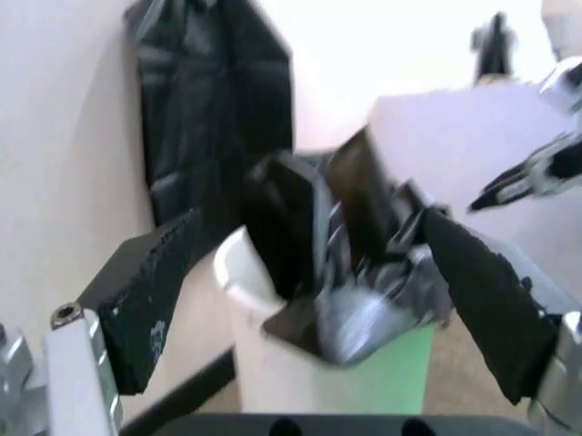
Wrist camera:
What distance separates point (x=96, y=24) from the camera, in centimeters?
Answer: 36.2 cm.
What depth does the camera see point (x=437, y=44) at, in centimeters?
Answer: 130.7 cm.
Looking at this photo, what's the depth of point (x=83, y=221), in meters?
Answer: 0.371 m.
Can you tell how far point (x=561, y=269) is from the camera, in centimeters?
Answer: 68.6 cm.
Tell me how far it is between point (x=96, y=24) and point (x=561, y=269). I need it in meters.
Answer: 0.974 m.
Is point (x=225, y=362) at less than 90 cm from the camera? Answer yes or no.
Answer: Yes.
